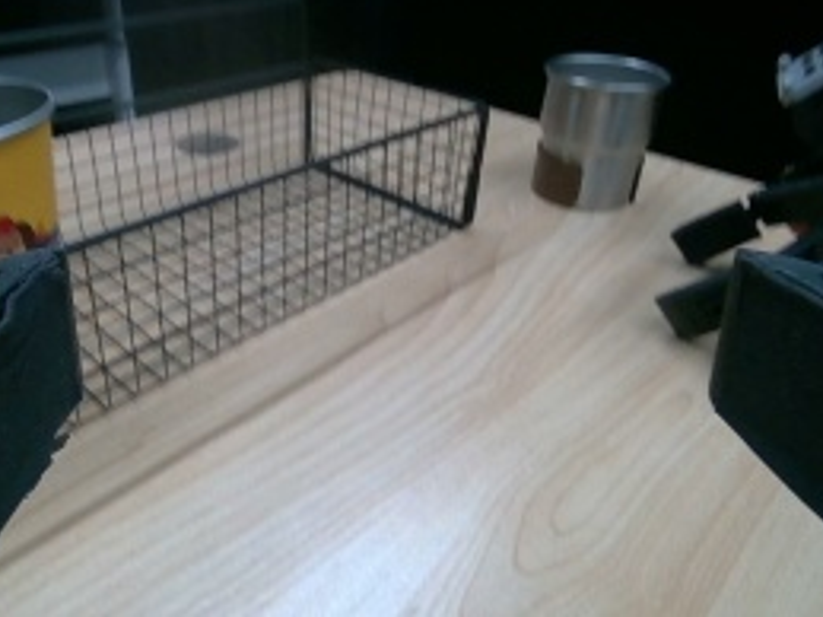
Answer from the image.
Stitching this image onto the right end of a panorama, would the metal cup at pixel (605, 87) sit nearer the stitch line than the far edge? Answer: No
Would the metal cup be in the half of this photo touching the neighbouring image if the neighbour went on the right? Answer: Yes
